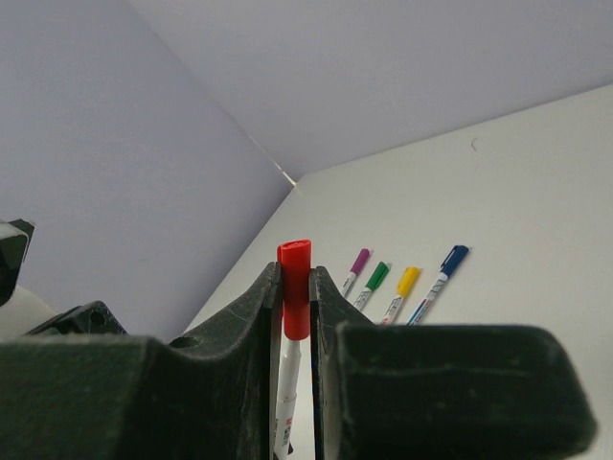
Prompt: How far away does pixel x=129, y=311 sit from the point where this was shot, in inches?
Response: Pixel x=129, y=311 sits about 29.2 in away.

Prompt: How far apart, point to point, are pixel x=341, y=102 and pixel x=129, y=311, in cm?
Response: Somewhere around 58.2 cm.

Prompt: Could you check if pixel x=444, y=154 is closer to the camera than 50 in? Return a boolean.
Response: true

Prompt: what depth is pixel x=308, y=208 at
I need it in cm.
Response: Close to 78.8 cm.

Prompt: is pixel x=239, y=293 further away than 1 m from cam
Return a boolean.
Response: false

